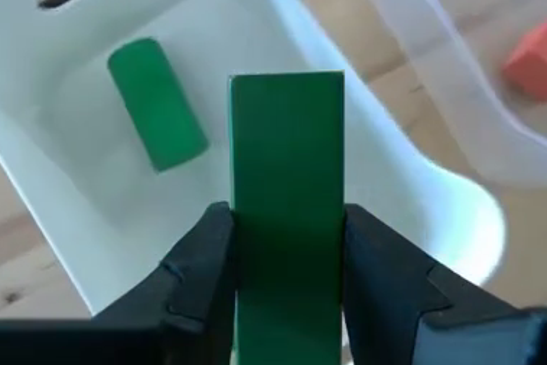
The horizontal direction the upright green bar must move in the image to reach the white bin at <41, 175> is left.
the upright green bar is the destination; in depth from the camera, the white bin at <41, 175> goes closer
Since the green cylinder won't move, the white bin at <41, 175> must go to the right in the image to meet it.
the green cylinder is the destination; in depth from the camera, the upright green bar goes farther
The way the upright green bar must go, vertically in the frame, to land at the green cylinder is up.
